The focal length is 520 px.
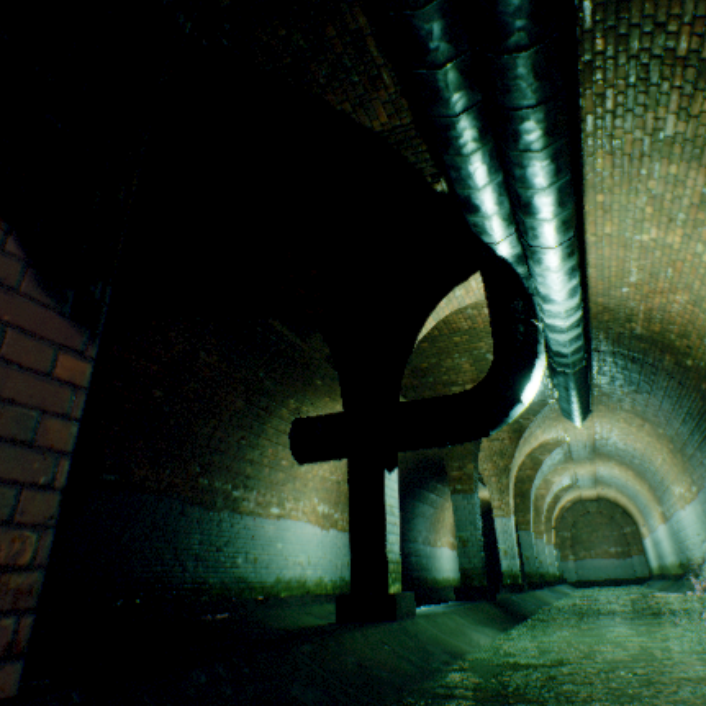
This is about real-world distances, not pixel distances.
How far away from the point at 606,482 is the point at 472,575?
18.3 meters

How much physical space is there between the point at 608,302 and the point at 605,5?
17.7 feet

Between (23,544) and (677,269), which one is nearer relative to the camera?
(23,544)

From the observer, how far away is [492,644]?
556 cm

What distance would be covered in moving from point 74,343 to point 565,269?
5431 millimetres

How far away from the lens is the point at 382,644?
4.14 metres

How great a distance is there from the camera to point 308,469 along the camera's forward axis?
47.1 ft

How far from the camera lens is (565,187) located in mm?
4585

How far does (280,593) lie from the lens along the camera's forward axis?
1278 cm

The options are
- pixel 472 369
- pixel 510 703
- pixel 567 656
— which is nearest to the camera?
pixel 510 703

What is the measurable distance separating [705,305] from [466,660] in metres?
5.55

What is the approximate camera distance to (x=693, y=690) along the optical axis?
12.5 ft

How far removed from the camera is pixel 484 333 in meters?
9.48

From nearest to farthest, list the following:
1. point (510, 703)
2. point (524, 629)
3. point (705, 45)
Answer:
point (510, 703), point (705, 45), point (524, 629)

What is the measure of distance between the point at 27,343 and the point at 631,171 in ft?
19.4

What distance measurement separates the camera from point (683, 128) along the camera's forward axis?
15.0ft

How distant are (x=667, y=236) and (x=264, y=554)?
10.4 meters

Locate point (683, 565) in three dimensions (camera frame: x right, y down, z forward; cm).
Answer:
(1067, 676, 1658)

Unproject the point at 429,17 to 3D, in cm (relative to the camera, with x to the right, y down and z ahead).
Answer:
(54, -233, 341)

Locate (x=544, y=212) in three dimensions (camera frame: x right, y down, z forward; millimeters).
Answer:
(1863, -1366, 4811)

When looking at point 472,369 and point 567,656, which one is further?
point 472,369

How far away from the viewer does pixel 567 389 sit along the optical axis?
984 cm

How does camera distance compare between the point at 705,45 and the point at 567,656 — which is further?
the point at 567,656
